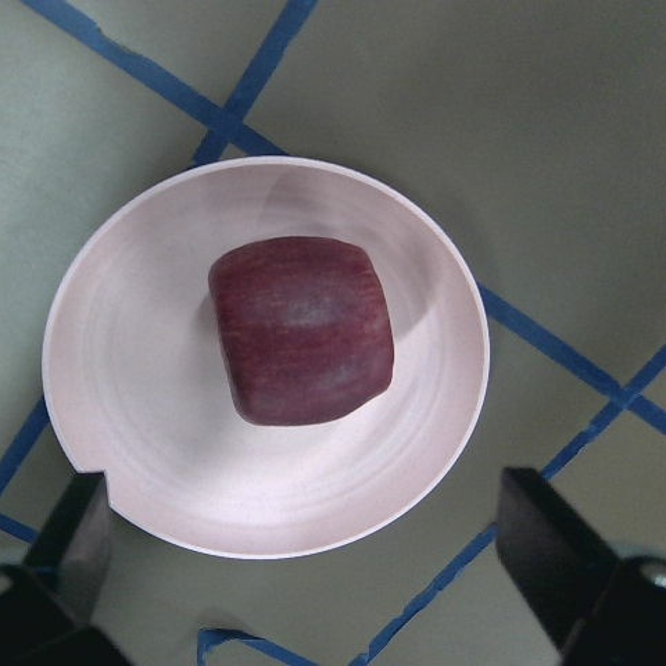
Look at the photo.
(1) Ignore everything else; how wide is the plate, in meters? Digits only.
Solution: 0.192
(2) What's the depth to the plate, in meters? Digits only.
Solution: 0.331
